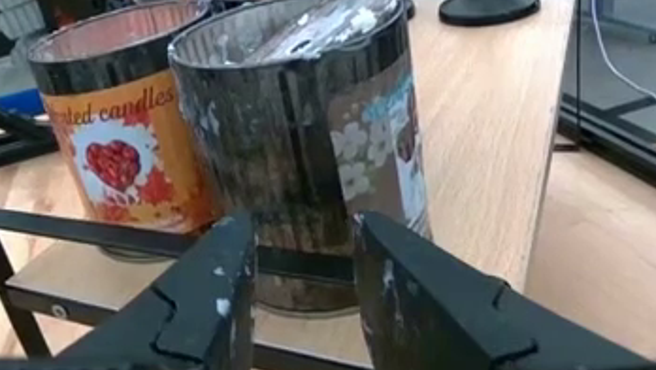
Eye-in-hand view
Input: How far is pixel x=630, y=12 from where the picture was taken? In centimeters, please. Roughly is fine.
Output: 334cm, roughly.
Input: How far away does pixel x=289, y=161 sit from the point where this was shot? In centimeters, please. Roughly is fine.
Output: Roughly 18cm from the viewpoint.
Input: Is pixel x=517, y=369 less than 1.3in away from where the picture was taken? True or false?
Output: false
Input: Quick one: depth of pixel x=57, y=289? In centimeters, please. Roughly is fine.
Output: Close to 24cm.
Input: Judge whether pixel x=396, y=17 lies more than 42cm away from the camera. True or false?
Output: false
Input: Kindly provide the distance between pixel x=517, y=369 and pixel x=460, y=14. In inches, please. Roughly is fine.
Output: Close to 16in.
